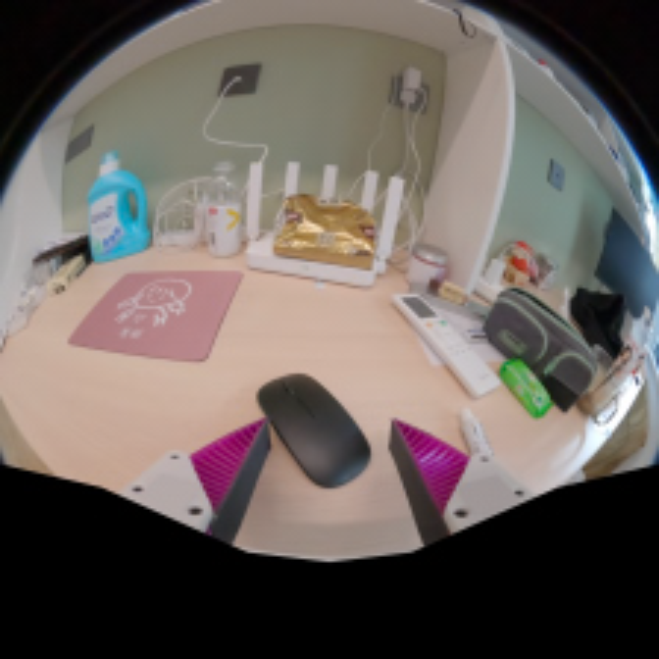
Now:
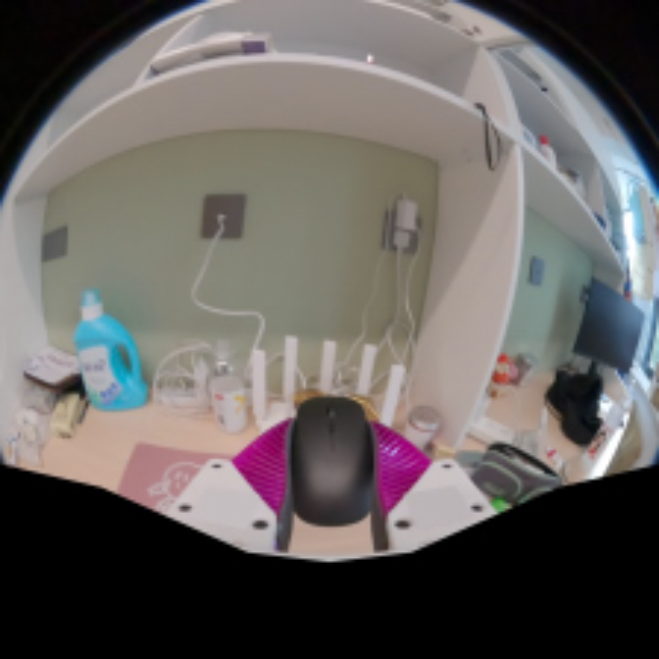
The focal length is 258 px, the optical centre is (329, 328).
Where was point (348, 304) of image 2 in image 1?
[355, 145]
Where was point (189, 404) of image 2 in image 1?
[187, 241]
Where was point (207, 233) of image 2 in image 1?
[224, 93]
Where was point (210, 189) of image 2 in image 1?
[228, 64]
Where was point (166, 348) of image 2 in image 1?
[174, 194]
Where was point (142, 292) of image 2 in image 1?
[159, 149]
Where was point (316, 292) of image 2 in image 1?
[322, 132]
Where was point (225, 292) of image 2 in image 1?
[235, 135]
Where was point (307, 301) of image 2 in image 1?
[313, 140]
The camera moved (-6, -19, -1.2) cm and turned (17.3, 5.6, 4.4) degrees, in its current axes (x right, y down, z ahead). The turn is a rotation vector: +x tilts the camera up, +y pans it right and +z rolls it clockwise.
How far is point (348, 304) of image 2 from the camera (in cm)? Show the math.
Match in image 1: (355, 145)
Lens distortion: too large to triangulate
Estimated depth ≈ 56.1 cm
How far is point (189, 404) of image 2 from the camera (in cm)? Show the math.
Match in image 1: (187, 241)
Lens distortion: too large to triangulate
Estimated depth ≈ 49.7 cm
